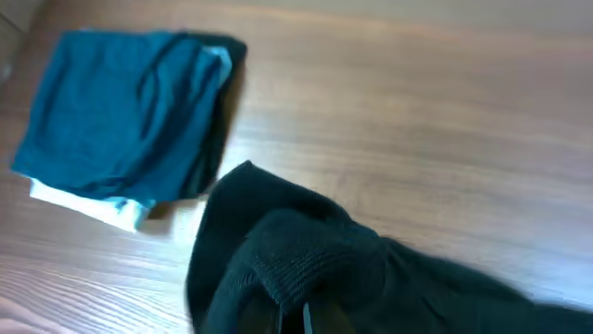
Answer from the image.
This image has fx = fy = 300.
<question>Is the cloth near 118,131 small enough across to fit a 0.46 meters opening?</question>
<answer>yes</answer>
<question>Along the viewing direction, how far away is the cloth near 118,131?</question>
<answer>41.4 centimeters</answer>
